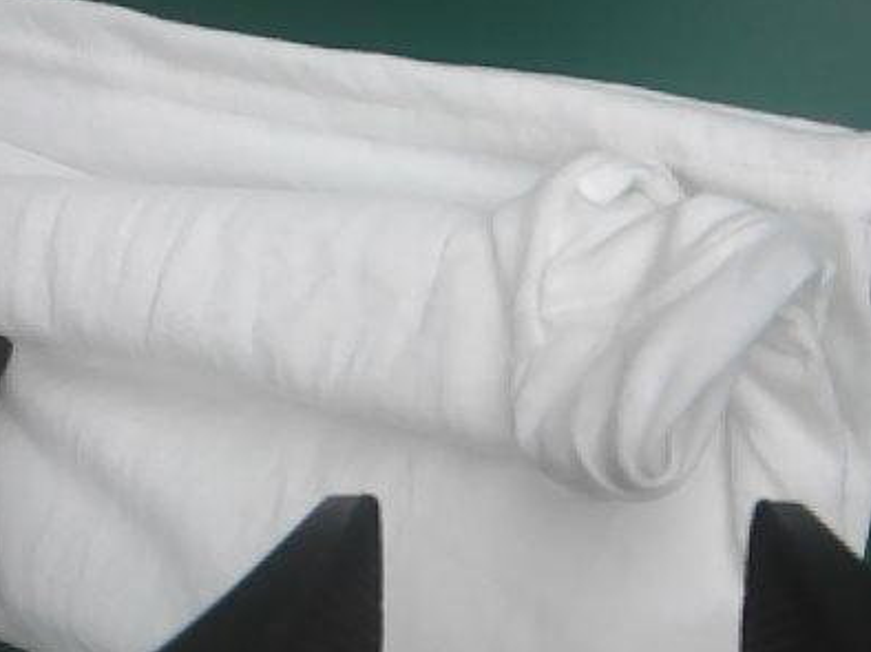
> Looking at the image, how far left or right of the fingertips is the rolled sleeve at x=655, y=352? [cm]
About 1.5 cm right.
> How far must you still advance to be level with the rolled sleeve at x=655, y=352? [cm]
5.4 cm or so.
